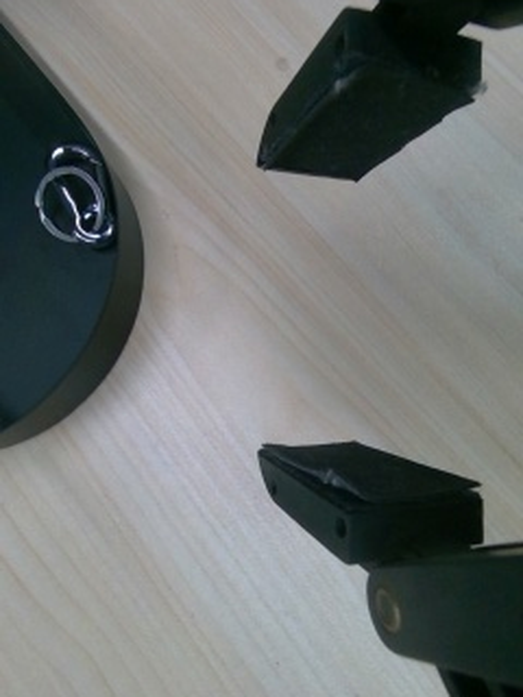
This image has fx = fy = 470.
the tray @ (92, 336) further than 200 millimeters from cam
no
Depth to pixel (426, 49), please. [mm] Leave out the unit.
71
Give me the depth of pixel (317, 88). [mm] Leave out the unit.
77
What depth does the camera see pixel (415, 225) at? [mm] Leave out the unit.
192
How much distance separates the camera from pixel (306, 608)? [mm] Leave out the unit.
172
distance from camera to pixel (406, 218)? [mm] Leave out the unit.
193
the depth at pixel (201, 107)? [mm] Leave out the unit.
208
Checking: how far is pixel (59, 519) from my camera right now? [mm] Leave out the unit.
183
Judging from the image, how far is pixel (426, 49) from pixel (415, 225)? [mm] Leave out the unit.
127
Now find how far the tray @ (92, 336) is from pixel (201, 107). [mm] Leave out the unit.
113
